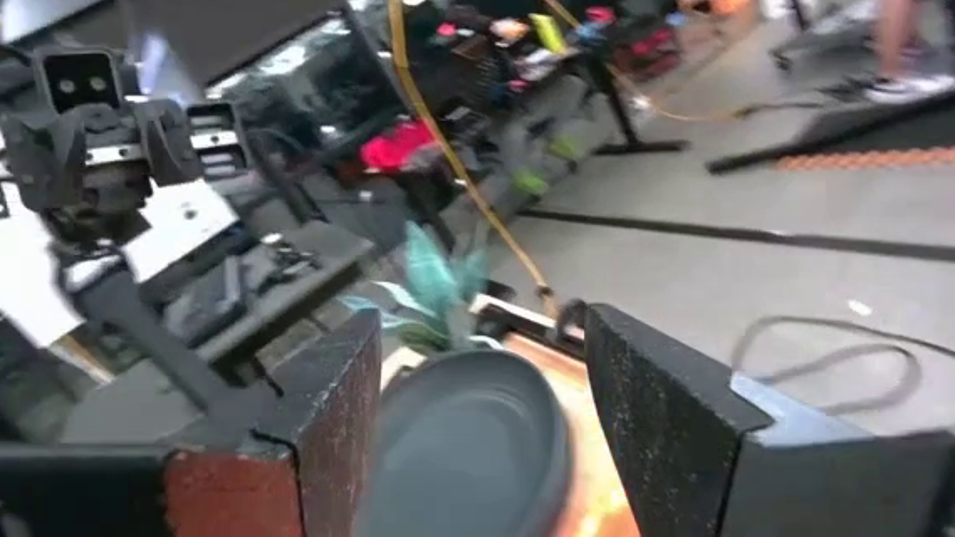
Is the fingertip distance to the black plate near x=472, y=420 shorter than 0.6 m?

Yes.

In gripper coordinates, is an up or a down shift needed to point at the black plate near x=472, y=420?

Down.

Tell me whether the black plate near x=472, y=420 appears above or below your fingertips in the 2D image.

Below.

